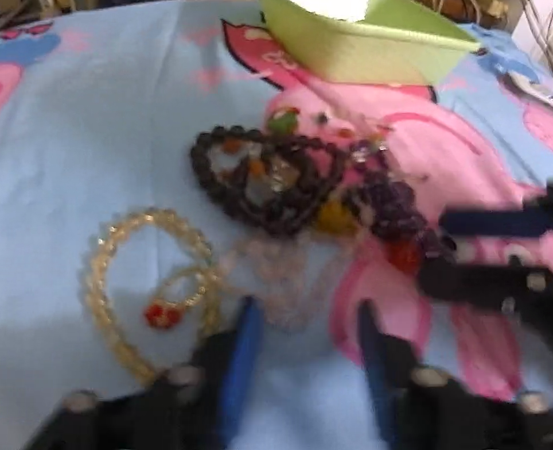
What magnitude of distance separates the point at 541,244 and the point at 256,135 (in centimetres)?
18.1

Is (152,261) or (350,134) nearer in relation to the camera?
(152,261)

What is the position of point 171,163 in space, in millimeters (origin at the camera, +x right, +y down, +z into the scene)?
(-53, -30, 169)

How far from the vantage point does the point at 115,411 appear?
0.071 meters

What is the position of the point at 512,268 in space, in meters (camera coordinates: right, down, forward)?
(0.086, 0.016, 0.108)

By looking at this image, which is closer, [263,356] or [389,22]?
[263,356]

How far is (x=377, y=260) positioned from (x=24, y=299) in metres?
0.152

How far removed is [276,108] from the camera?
0.690 feet

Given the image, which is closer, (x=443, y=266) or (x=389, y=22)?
(x=443, y=266)

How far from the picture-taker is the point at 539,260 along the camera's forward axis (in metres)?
0.161

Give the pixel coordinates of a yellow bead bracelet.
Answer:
(146, 278)

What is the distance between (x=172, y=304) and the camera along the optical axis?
12.2 cm

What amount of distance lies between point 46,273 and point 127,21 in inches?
11.03

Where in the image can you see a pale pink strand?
(289, 278)

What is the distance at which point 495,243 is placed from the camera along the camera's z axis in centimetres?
16.5

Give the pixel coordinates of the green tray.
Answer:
(358, 31)

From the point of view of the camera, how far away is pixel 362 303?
0.119 m

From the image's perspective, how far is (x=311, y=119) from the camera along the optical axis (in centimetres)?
20.8

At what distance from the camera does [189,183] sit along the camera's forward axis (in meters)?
0.162

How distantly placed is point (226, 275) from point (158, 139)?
0.090 metres

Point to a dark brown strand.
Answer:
(267, 186)

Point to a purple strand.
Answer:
[396,203]
